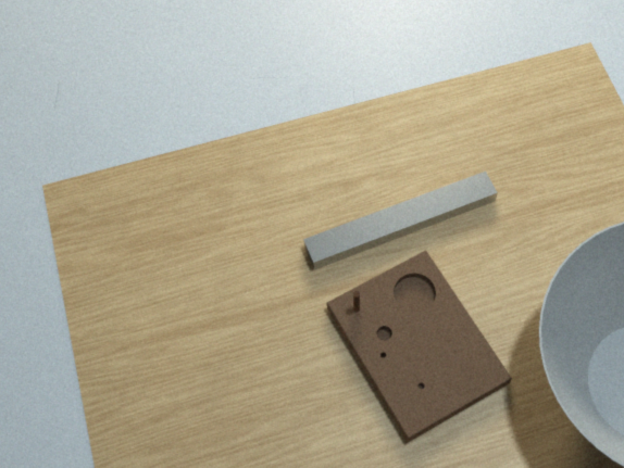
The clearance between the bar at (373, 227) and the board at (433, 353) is 2 centimeters.
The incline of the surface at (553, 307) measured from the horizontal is 63 degrees.
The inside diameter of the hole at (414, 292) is 3 centimeters.
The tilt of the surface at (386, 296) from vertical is 90 degrees.
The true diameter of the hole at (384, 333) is 1 centimeter.
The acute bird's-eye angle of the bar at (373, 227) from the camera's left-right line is 21 degrees.
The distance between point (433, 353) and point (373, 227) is 10 centimeters.
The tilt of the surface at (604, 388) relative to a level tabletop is 0 degrees.
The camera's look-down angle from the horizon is 63 degrees.
